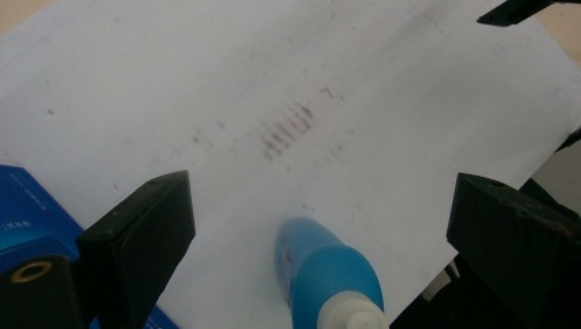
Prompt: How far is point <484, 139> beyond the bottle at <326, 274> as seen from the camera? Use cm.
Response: About 20.4 centimeters

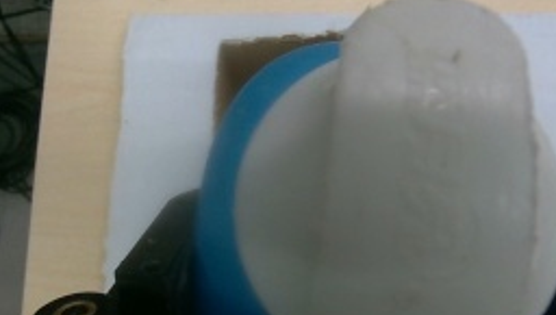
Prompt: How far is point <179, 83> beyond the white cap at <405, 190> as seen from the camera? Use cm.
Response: About 43.7 centimeters

